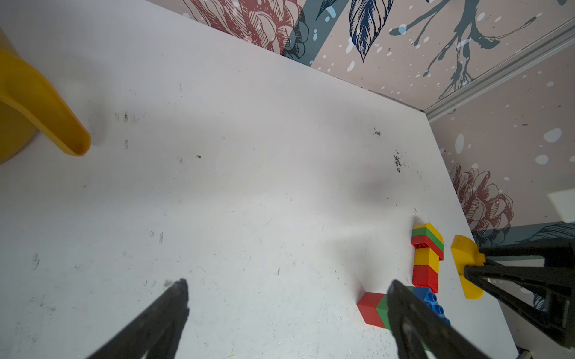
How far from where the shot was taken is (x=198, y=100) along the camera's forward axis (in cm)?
32.0

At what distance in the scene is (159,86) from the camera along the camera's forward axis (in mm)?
296

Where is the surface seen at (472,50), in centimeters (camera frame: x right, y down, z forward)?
(52.4, -33.0, 56.7)

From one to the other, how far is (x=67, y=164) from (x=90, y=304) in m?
0.138

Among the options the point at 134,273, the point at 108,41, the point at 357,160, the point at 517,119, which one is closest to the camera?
the point at 134,273

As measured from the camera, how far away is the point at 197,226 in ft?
0.850

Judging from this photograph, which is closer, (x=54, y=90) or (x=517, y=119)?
(x=54, y=90)

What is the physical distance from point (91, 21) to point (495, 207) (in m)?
1.024

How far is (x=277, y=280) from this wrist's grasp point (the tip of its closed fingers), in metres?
0.210

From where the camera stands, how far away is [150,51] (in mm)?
307

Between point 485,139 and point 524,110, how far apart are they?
106mm

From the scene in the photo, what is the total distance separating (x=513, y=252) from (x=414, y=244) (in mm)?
247

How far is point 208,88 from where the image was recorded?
0.336 meters

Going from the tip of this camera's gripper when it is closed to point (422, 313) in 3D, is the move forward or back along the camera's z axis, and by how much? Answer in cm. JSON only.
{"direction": "back", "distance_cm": 2.2}

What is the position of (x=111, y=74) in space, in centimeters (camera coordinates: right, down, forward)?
(-23.4, -12.7, 27.0)

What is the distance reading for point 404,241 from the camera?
0.450 m

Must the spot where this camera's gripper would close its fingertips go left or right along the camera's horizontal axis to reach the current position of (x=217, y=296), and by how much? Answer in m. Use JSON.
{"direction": "left", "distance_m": 0.083}

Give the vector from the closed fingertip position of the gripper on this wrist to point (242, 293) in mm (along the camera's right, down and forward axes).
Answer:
(-56, 91, 163)

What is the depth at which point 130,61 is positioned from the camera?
11.32 inches

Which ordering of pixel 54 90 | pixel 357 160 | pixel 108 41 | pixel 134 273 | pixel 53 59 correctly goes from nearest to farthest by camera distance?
pixel 54 90 < pixel 134 273 < pixel 53 59 < pixel 108 41 < pixel 357 160

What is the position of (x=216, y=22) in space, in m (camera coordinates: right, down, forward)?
(-0.139, -0.287, 0.405)

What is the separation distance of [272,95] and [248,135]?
4.39 inches

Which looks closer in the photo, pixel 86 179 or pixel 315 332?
pixel 86 179

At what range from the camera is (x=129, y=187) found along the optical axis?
0.237 meters

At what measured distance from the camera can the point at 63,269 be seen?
0.191m

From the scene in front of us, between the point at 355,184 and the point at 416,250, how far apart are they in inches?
8.00

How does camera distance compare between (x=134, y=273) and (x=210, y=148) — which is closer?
(x=134, y=273)
